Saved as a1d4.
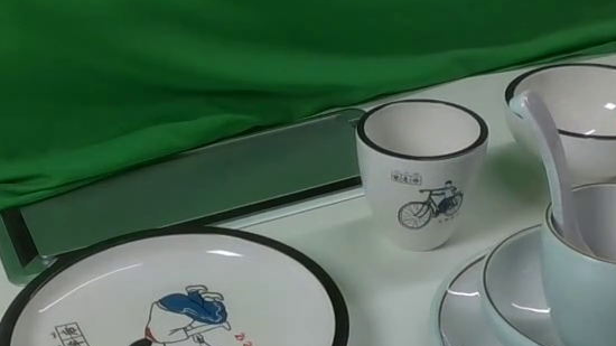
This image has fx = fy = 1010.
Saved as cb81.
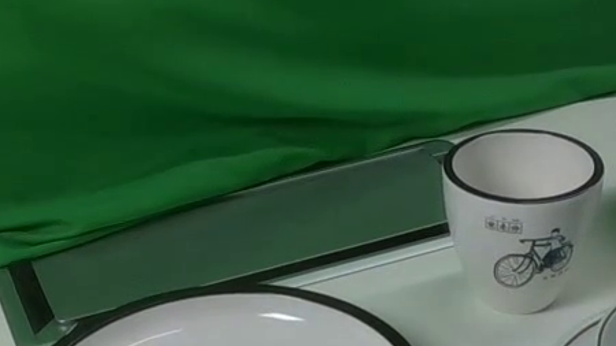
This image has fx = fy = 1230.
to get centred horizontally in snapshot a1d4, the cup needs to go left.
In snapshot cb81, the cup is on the right.
